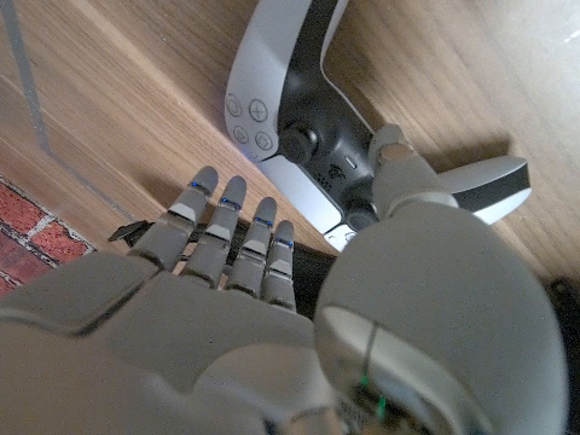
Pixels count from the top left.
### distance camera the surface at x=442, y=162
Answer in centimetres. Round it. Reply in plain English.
The depth is 17 centimetres.

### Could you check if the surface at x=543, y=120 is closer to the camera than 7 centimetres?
no

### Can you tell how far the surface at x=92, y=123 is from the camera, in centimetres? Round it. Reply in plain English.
Close to 28 centimetres.

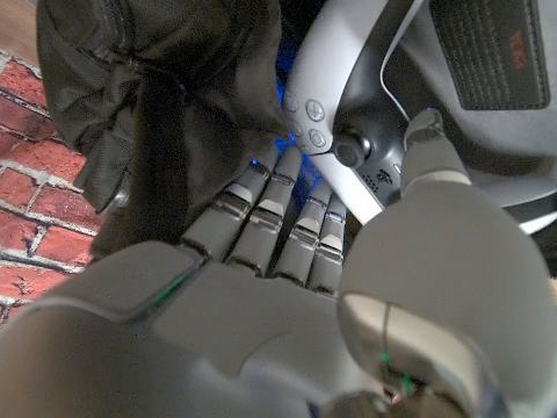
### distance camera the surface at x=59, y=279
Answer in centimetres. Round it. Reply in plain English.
The depth is 56 centimetres.

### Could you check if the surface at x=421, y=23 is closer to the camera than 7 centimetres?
no

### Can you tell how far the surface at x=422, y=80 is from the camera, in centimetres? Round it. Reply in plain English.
Close to 14 centimetres.

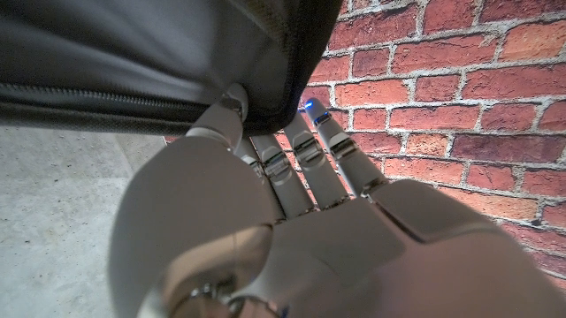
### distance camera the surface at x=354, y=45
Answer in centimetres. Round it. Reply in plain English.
The depth is 49 centimetres.

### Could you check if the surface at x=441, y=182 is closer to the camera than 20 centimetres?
no

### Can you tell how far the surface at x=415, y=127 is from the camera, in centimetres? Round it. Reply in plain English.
Close to 52 centimetres.

